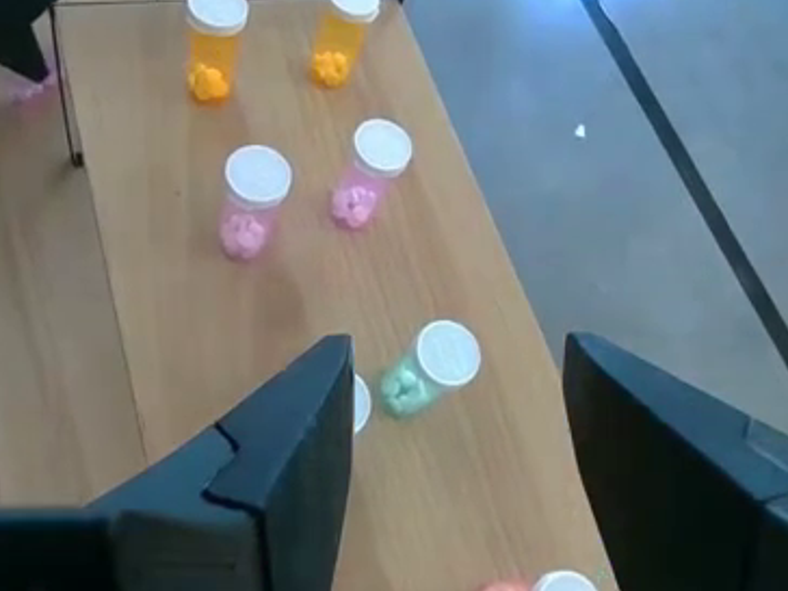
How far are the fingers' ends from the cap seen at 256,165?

192 millimeters

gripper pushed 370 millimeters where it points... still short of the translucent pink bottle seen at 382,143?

no

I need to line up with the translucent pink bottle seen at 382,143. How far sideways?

left 20 millimeters

